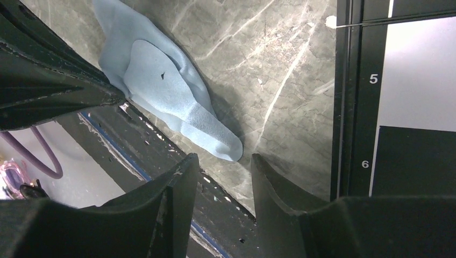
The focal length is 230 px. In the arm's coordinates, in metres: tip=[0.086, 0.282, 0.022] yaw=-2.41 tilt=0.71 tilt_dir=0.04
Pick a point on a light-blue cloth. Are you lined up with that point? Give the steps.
Light-blue cloth: at (146, 65)
Going straight down, the gripper lands at: (229, 152)
Offset right in the picture ≈ -0.064 m
Offset up in the picture ≈ 0.051 m
Picture right, in the arm's axes = (cos(yaw), sin(yaw)) = (cos(-2.41), sin(-2.41)) = (-0.744, -0.668)
Picture up, in the arm's axes = (-sin(yaw), cos(yaw)) = (0.668, -0.744)
Move = offset right × picture right + offset up × picture up = -0.064 × (-0.744, -0.668) + 0.051 × (0.668, -0.744) = (0.082, 0.005) m
New position = tip + move = (0.086, 0.282) + (0.082, 0.005) = (0.168, 0.287) m
Length of the move = √(0.082² + 0.005²) = 0.082 m
Lined up (within 0.02 m)? 0.082 ≥ 0.02, so no
